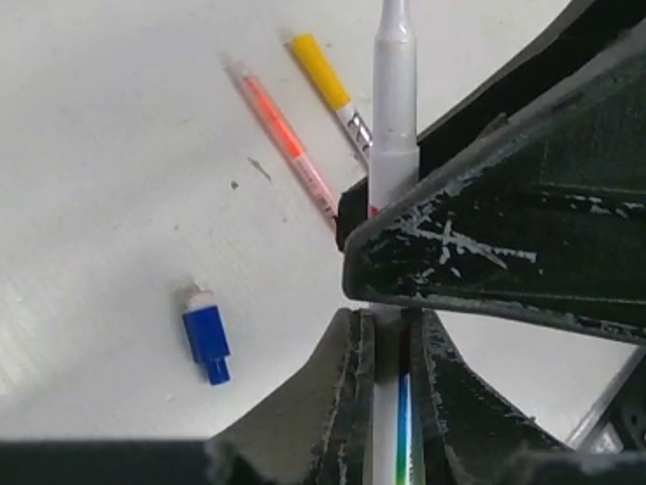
- The short blue plastic cap @ [205, 340] from the pink-orange pen @ [280, 140], distance? Answer in a sentence.
- Taking depth into account, the short blue plastic cap @ [205, 340] and the pink-orange pen @ [280, 140] are 10.6 centimeters apart.
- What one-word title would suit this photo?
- Grip
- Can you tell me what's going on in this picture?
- Worn dark gripper jaws are around a white pen-like object above a pale surface where a yellow-ended pen, a pink-orange pen and a small blue piece are lying.
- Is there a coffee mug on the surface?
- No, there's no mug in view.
